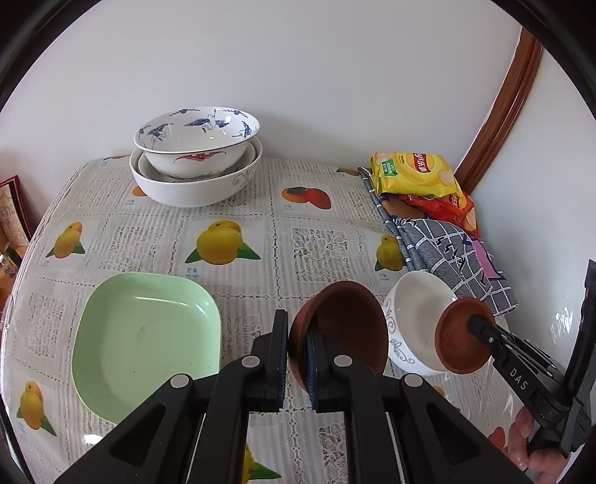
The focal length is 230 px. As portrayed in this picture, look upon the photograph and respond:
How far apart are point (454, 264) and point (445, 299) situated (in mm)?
116

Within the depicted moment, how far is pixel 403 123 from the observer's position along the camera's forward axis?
399 mm

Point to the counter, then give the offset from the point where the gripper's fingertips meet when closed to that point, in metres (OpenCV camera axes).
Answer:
(238, 220), offset (-0.073, -0.087, 0.166)

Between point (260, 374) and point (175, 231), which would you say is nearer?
point (260, 374)

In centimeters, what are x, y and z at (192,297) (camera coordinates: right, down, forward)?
(-9.4, 3.5, 19.6)

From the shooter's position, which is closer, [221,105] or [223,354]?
[223,354]

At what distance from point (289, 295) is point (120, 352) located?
191mm

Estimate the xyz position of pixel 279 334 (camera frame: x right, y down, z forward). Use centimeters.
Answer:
(-0.6, 3.1, 9.2)

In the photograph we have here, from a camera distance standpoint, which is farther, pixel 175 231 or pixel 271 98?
pixel 271 98

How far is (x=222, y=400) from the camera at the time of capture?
5.5 centimetres

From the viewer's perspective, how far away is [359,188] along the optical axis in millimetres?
426

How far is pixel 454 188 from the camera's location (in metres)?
0.343

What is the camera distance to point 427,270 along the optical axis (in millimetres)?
288

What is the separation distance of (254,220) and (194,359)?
0.193m

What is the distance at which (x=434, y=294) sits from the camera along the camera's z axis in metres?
0.248

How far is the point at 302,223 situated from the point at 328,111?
0.244 metres

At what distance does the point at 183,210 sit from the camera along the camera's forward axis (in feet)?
0.954

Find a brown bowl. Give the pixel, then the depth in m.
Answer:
(346, 328), 0.128 m

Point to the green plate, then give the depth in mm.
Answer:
(145, 343), 170 mm

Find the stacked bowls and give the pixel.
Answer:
(197, 156)

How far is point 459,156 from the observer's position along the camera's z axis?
0.481 m
